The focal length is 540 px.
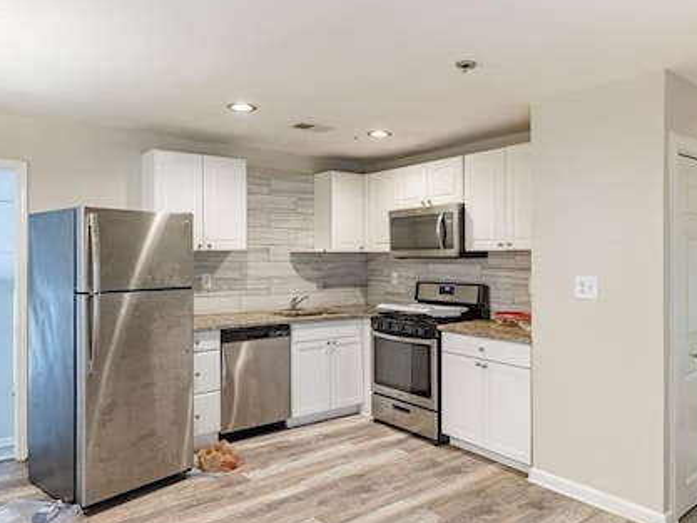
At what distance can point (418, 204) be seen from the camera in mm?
4616

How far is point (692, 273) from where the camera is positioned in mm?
3020

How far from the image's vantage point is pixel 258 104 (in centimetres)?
339

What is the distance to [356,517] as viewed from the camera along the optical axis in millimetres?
2885

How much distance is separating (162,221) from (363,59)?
5.13 ft

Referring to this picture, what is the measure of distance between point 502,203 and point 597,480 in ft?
6.28

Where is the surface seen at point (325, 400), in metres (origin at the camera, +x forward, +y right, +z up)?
(4.49, -0.20, -1.17)

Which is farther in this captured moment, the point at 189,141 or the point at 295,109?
the point at 189,141

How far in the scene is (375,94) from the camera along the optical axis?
319 cm

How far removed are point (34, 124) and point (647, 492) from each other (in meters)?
4.39

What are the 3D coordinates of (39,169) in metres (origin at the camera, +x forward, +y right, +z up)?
(3.68, -2.14, 0.64)

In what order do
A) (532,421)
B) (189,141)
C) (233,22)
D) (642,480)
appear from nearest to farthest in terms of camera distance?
(233,22)
(642,480)
(532,421)
(189,141)

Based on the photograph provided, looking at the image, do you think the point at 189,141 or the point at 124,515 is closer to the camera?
the point at 124,515

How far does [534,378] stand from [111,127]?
346cm

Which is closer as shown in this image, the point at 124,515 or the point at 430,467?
the point at 124,515

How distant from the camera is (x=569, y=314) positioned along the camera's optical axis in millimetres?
3155

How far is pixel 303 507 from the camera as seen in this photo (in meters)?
3.00

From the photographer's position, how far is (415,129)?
409 cm

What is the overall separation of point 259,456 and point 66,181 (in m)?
2.40

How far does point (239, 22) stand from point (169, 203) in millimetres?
2169

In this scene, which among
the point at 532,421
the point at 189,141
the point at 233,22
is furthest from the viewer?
the point at 189,141

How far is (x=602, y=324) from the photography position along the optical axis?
118 inches

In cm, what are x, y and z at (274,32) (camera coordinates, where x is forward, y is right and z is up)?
(229, -31, 97)
